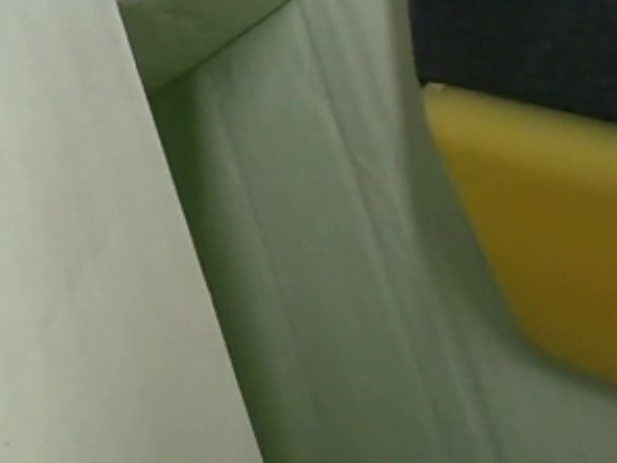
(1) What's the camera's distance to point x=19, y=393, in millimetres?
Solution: 71 millimetres
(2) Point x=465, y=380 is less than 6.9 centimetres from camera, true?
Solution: no
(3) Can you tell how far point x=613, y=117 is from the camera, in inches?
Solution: 2.6 inches
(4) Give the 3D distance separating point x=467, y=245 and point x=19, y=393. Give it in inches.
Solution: 2.0 inches
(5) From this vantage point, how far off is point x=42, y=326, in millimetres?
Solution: 73 millimetres
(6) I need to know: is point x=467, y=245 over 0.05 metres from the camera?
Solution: yes
